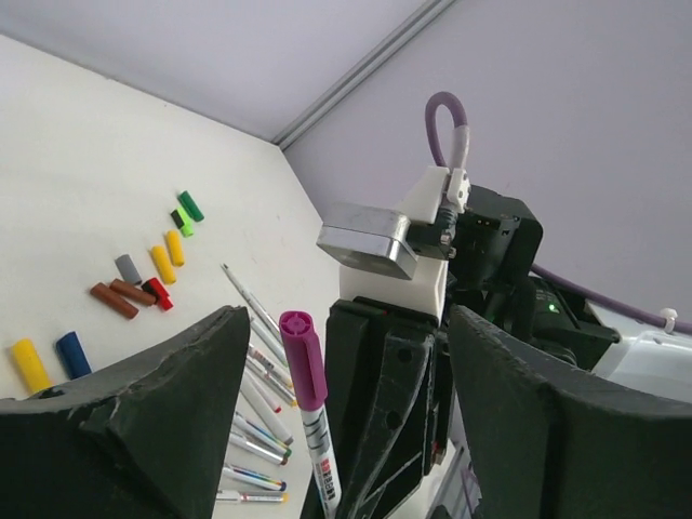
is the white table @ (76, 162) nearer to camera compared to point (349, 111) Yep.
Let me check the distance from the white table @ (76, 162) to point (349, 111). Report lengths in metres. 0.582m.
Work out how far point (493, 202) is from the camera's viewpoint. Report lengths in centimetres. 26.2cm.
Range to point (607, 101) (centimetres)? 69.2cm.
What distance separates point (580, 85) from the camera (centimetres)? 70.9cm.
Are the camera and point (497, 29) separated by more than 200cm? Nope.
